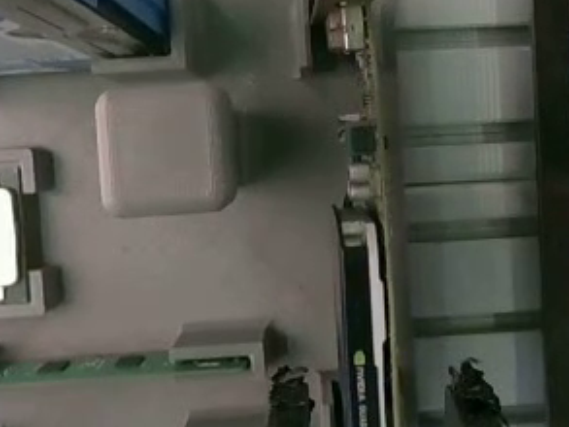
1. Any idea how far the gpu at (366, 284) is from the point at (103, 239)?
127 mm.
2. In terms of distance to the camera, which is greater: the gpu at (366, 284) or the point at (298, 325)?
The point at (298, 325).
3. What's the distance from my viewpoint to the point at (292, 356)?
318 mm.
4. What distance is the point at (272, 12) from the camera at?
307 mm.
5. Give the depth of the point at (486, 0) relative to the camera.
306 mm.
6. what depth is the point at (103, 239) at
317 mm.
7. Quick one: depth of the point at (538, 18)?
288 mm.
